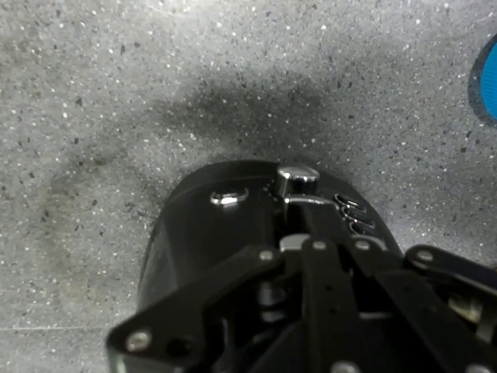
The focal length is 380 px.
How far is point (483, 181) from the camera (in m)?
0.283
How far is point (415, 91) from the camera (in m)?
0.250
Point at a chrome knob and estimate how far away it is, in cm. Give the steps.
Pixel: (297, 177)
Endpoints: (275, 180), (318, 180)
Apparent span = 318 − 275 = 43 px
True span ≈ 2.2 cm
Depth = focal length × true span / apparent span = 380 × 2.2 / 43 = 19.4 cm
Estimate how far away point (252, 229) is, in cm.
17.0
